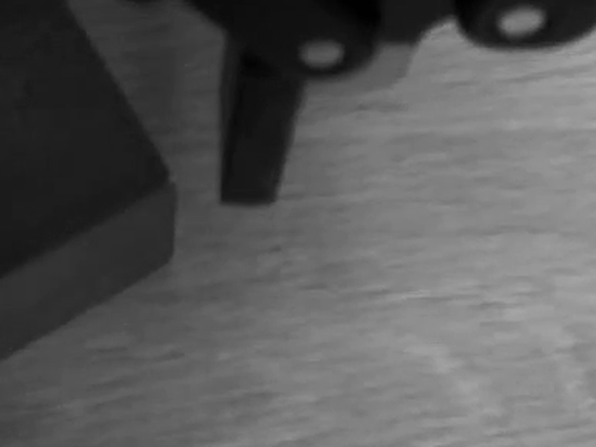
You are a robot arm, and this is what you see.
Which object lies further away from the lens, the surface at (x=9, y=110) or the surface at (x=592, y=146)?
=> the surface at (x=592, y=146)
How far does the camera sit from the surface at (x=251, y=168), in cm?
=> approx. 14 cm
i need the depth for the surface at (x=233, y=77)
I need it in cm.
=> approx. 13 cm
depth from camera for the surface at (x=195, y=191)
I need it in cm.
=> approx. 22 cm
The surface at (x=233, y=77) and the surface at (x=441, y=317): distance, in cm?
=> approx. 10 cm
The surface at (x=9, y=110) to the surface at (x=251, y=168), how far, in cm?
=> approx. 5 cm
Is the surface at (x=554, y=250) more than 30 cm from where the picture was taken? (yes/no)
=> no
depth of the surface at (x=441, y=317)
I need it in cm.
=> approx. 22 cm
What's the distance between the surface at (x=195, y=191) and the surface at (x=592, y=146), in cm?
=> approx. 8 cm
